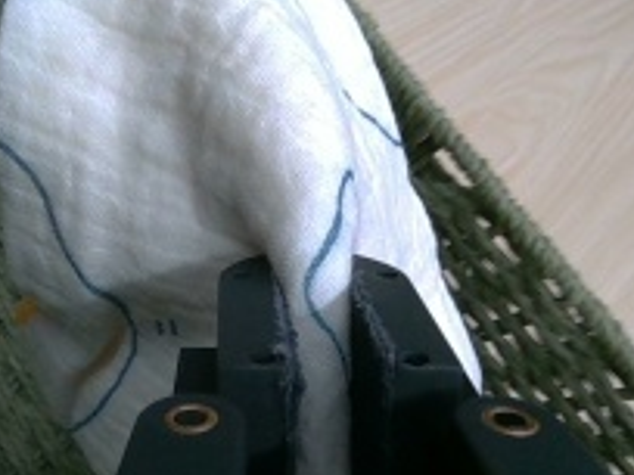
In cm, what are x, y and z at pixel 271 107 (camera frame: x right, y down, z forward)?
(-0.7, -1.9, 9.7)

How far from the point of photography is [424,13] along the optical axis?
40.0 centimetres

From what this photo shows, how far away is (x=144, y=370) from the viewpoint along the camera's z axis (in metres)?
0.13

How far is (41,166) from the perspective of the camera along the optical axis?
118mm

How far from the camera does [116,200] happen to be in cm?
11.8

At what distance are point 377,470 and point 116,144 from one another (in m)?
0.07

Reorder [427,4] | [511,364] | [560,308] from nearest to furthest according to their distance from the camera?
[560,308], [511,364], [427,4]

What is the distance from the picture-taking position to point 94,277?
0.12 meters

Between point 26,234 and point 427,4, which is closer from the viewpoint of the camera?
point 26,234

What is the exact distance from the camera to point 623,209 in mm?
404

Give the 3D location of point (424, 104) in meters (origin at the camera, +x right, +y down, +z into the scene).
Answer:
(0.029, -0.037, 0.192)

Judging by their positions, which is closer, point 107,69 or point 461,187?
point 107,69

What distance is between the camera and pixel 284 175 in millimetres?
96

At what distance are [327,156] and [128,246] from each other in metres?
0.04

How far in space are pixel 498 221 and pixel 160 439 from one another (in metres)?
0.14

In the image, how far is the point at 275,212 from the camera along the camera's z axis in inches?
3.82

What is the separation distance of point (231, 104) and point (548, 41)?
390mm

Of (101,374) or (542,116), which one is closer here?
(101,374)

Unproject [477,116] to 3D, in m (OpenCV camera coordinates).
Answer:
(0.086, -0.066, 0.384)

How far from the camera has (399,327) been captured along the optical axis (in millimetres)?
87

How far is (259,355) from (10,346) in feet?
0.56

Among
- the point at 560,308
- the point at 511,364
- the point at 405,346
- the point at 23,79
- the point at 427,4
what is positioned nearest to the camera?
the point at 405,346

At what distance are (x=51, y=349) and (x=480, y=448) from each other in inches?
4.15
